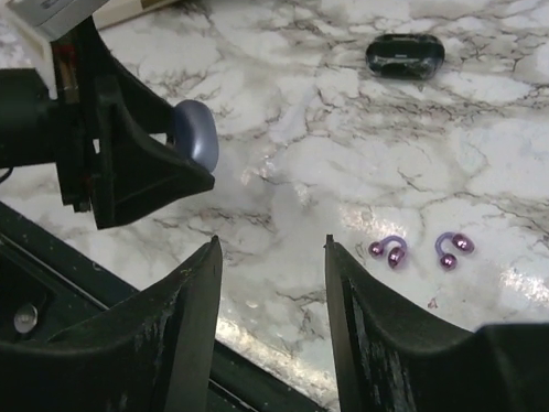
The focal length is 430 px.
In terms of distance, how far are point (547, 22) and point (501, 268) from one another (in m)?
0.209

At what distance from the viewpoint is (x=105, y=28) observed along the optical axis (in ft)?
1.748

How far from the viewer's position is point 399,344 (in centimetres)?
6.4

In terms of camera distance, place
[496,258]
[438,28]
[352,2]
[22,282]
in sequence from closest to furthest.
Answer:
[496,258] → [438,28] → [352,2] → [22,282]

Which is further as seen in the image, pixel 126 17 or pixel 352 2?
pixel 126 17

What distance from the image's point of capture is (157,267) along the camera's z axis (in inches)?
16.59

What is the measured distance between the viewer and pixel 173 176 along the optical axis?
28.7cm

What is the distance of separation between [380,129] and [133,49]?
31.2cm

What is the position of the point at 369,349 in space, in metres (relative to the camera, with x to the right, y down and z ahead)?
(0.016, 0.024, 0.073)

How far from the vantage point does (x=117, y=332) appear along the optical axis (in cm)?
7.9

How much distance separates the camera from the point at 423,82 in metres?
0.370

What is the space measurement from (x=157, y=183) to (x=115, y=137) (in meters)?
0.055

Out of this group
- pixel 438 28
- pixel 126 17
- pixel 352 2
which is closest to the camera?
pixel 438 28

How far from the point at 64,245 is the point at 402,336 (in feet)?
1.542

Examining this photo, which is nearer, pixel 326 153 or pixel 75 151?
pixel 75 151

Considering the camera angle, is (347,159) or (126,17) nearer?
(347,159)

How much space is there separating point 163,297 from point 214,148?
22.9cm

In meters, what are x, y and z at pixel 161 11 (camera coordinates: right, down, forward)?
(-0.133, -0.229, 0.506)

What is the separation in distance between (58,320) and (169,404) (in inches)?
16.43

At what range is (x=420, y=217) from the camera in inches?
13.52

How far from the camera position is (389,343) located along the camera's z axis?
0.218 ft

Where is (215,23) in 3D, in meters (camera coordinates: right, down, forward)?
(-0.064, -0.200, 0.471)

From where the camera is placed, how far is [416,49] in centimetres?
35.4
